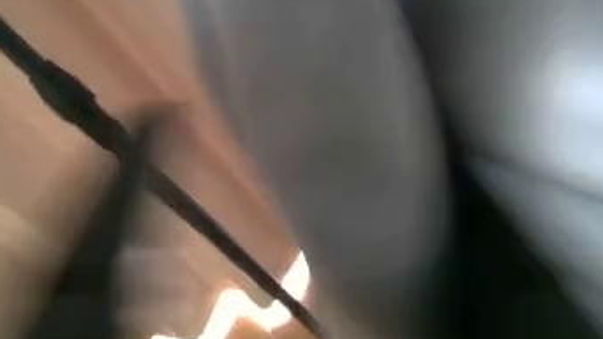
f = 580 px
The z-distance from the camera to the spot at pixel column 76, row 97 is 44.7cm.
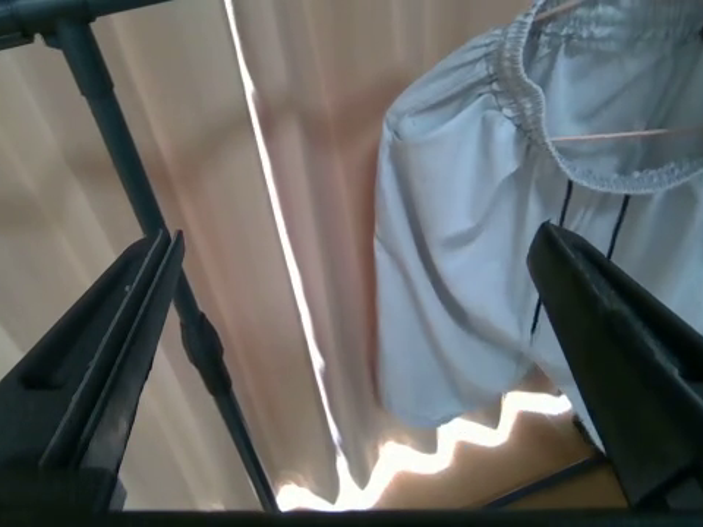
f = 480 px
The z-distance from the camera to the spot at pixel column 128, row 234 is 58.6cm.
